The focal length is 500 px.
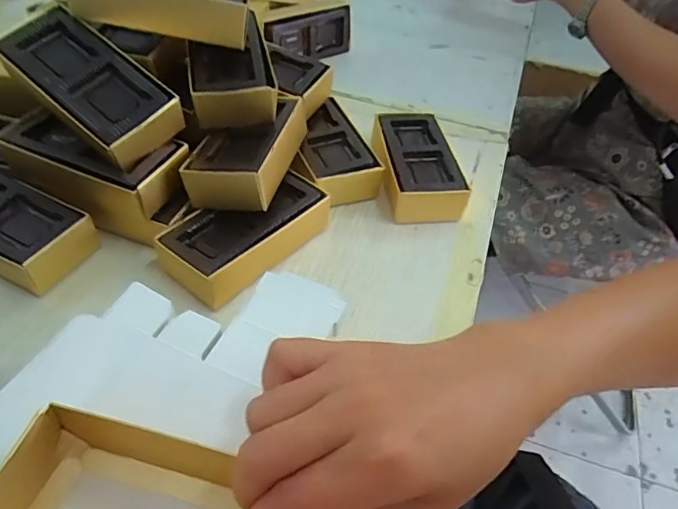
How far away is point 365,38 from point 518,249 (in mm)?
364

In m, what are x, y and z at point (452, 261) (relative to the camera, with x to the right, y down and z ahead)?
(0.085, 0.005, 0.376)

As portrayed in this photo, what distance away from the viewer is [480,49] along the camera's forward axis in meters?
0.630

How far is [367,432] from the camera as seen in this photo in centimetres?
16.7

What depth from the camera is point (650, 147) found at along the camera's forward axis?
27.50 inches

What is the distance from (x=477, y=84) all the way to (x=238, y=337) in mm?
439

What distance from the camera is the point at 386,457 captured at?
163 millimetres

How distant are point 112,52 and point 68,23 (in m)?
0.040

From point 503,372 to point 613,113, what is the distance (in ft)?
2.195

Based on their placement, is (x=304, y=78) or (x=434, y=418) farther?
(x=304, y=78)

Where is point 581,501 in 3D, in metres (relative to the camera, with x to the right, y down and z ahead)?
(0.215, 0.219, 0.446)

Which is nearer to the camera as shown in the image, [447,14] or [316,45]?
[316,45]

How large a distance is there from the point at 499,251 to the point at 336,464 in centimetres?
63.1

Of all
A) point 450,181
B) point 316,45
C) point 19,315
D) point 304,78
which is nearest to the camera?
point 19,315

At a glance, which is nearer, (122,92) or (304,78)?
(122,92)

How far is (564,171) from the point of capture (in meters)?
0.783

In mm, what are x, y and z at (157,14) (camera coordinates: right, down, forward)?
(-123, -162, 340)

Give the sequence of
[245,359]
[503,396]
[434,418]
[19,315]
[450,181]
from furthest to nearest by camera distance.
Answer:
[450,181]
[19,315]
[245,359]
[503,396]
[434,418]

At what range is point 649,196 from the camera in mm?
709

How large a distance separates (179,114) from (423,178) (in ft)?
0.615

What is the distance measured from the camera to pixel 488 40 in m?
0.648

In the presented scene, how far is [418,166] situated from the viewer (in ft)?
1.347

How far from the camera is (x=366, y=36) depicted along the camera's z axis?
2.018 feet
